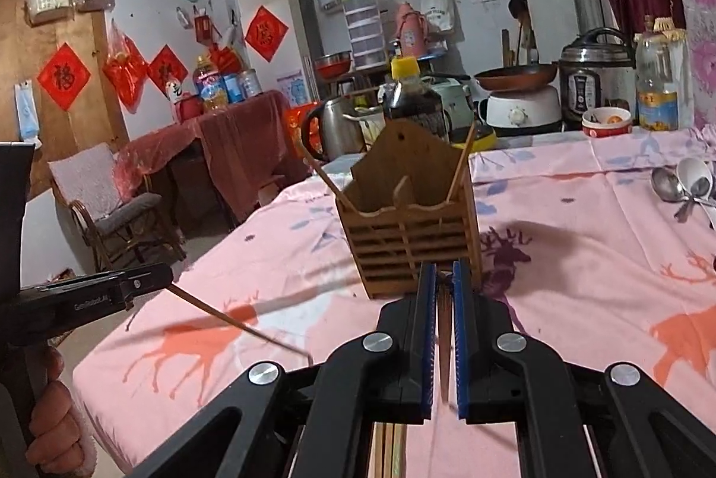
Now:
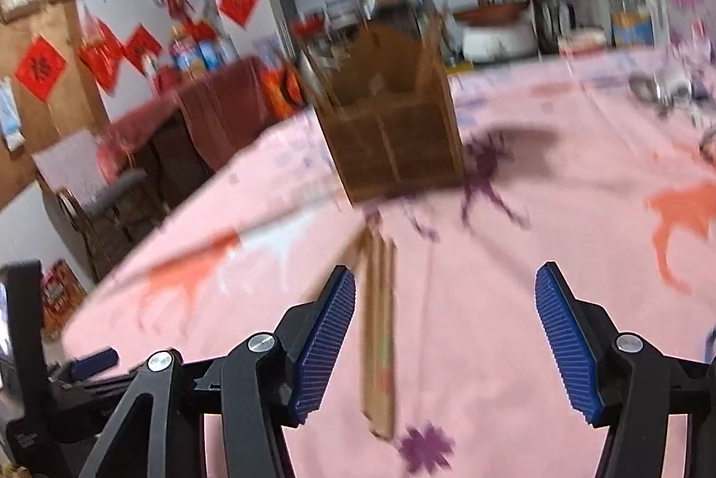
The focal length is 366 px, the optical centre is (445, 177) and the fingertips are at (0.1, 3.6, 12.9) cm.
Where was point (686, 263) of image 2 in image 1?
[682, 396]
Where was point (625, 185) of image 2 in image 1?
[636, 304]
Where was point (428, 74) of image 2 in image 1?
[455, 191]
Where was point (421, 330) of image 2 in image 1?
[431, 444]
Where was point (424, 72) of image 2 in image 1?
[452, 192]
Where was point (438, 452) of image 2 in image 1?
out of view
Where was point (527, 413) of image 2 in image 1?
out of view
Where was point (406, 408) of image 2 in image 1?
out of view
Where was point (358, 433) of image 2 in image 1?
out of view
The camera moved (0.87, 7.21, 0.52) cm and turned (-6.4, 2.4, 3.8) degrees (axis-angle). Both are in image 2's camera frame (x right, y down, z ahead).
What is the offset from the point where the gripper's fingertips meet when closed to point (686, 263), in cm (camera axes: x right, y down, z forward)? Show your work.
Same point in image 1: (682, 396)
Lens distortion: too large to triangulate
Depth ≈ 22.4 cm
Right of the camera ≈ 17.9 cm
Down from the camera ≈ 6.4 cm
From the fingertips = (right, down, depth) − fingertips = (17.9, 6.4, 22.4) − (0.1, 3.6, 12.9) = (17.8, 2.8, 9.5) cm
Between the fingers? no
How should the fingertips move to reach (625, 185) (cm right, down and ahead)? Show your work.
Same point in image 1: (636, 304)
Lens distortion: too large to triangulate
Depth ≈ 32.7 cm
Right of the camera ≈ 17.6 cm
Down from the camera ≈ 0.8 cm
From the fingertips = (right, down, depth) − fingertips = (17.6, 0.8, 32.7) − (0.1, 3.6, 12.9) = (17.5, -2.8, 19.8) cm
Between the fingers? no
